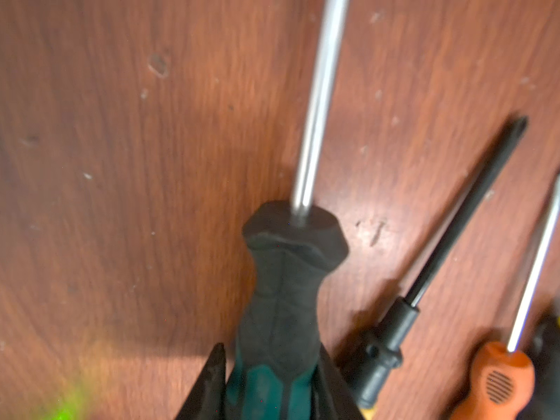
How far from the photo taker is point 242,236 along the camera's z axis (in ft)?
0.240

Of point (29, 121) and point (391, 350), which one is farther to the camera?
point (391, 350)

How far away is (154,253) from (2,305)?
0.202 feet

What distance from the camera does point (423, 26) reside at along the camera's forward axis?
65 millimetres

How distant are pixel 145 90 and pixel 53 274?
0.070 m

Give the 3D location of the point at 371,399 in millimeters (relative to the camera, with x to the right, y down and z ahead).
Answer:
(36, 71, 94)

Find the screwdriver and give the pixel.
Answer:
[277,291]

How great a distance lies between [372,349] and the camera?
93 mm

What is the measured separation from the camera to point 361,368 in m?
0.093

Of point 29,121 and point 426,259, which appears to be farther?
point 426,259

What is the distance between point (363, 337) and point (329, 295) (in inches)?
0.84

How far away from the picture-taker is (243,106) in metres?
0.067

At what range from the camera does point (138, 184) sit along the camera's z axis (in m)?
0.072

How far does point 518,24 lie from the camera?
6.7 centimetres

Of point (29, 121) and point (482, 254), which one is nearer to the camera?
point (29, 121)

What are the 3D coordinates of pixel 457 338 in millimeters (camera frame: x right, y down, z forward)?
(81, 55, 110)

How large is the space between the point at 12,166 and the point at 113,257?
0.121ft

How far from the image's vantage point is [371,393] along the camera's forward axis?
9.3 centimetres
